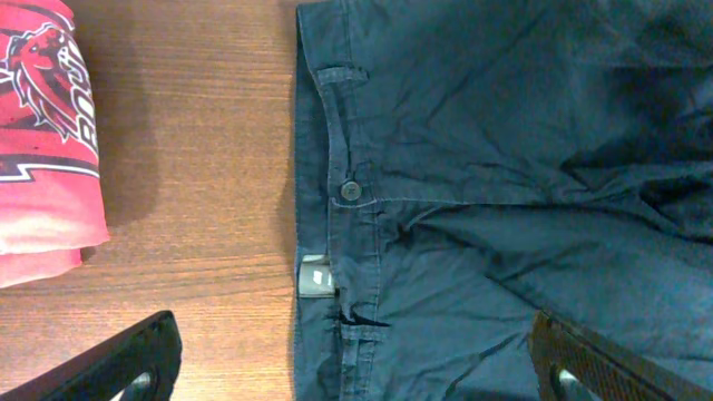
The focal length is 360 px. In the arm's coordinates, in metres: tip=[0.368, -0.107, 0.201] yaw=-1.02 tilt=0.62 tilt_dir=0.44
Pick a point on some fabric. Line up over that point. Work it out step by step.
Fabric: pixel (501, 167)
Going straight down, the gripper lands at: (337, 282)
Offset right in the picture ≈ 0.144 m
Offset up in the picture ≈ 0.101 m
Picture right, in the arm's axes = (cos(yaw), sin(yaw)) = (cos(-1.02), sin(-1.02)) = (0.523, -0.852)
Picture up, in the arm's axes = (-sin(yaw), cos(yaw)) = (0.852, 0.523)
Move = offset right · picture right + offset up · picture up = 0.144 · (0.523, -0.852) + 0.101 · (0.852, 0.523) = (0.161, -0.070) m
Goal = tip + move = (0.368, -0.107) + (0.161, -0.070) = (0.529, -0.177) m
Distance to move = √(0.161² + (-0.070)²) = 0.176 m
Lined up before the move (within 0.02 m)? 0.176 ≥ 0.02, so no
